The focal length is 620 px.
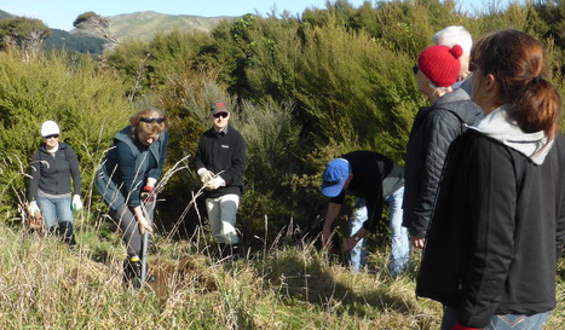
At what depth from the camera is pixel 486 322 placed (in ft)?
5.94

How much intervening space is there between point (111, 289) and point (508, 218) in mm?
1992

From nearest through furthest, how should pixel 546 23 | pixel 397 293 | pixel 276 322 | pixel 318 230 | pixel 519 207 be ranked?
pixel 519 207 → pixel 276 322 → pixel 397 293 → pixel 318 230 → pixel 546 23

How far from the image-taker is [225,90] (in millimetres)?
10579

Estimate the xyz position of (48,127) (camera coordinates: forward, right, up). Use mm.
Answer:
(6042, -2336, 377)

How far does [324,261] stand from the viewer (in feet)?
16.8

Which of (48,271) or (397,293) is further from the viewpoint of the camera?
(397,293)

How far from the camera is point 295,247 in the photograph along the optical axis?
5.66 m

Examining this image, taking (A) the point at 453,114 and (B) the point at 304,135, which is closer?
(A) the point at 453,114

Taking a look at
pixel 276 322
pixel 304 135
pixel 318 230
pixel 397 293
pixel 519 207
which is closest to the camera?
pixel 519 207

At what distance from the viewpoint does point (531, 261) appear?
1.90 metres

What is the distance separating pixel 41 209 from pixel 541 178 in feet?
17.7

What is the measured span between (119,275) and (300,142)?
17.9 feet

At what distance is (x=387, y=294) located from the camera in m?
4.32

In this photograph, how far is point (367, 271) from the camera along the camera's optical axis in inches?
195

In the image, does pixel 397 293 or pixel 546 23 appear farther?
pixel 546 23

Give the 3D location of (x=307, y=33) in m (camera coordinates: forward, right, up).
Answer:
(11.55, 0.46, 2.43)

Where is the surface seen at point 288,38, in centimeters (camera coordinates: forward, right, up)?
(1101, 10, 223)

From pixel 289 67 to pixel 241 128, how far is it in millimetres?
1536

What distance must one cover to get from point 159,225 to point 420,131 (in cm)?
641

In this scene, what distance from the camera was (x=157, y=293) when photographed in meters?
3.33

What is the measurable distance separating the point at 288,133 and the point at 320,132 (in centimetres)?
64

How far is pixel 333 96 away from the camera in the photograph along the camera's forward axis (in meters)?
8.30
